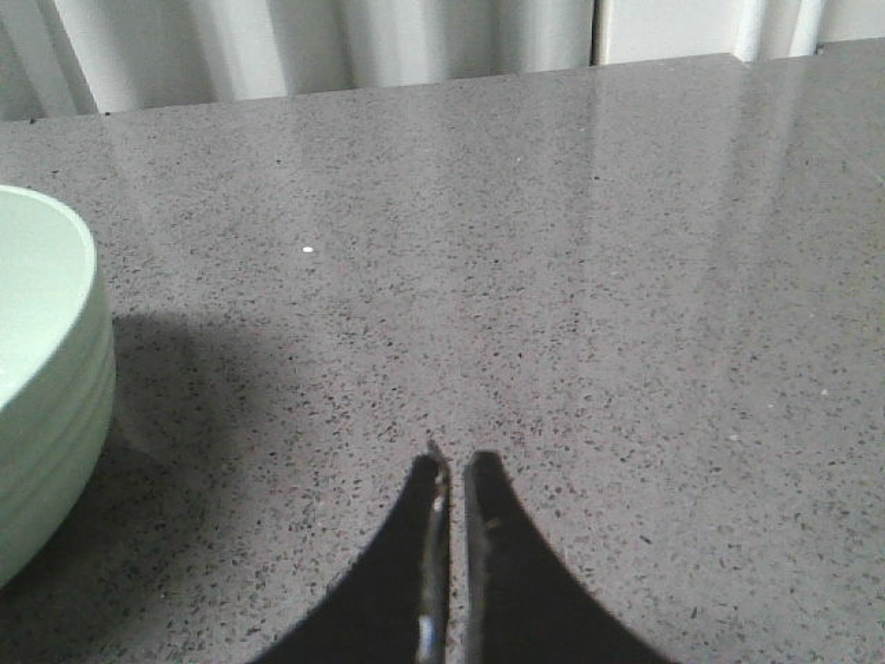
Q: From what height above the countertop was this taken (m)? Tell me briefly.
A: The camera is 0.213 metres above the countertop.
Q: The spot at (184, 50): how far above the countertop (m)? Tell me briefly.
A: Relative to the countertop, the height of the spot at (184, 50) is 0.039 metres.
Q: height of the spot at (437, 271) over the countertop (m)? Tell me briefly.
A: Measured up from the countertop, the spot at (437, 271) is at 0.000 metres.
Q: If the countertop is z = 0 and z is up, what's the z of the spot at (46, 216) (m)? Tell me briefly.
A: Relative to the countertop, the height of the spot at (46, 216) is 0.092 metres.
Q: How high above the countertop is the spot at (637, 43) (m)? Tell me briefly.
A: The spot at (637, 43) is 0.016 metres above the countertop.
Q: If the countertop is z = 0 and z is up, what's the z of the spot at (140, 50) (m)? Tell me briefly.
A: Relative to the countertop, the height of the spot at (140, 50) is 0.045 metres.
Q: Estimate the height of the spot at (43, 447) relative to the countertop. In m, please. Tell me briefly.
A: The spot at (43, 447) is 0.068 metres above the countertop.
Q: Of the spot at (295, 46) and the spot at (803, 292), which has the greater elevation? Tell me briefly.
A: The one that's higher is the spot at (295, 46).
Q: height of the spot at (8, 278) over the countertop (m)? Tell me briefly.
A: The spot at (8, 278) is 0.062 metres above the countertop.
